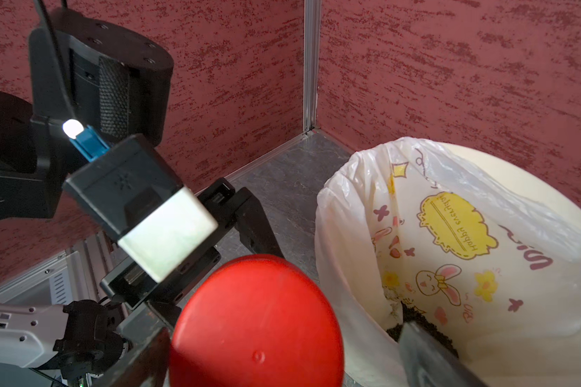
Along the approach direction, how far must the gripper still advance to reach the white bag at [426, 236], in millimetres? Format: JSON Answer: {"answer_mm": 225}
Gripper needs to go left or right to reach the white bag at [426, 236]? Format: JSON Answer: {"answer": "right"}
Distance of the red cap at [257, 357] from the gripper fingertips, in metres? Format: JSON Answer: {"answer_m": 0.015}
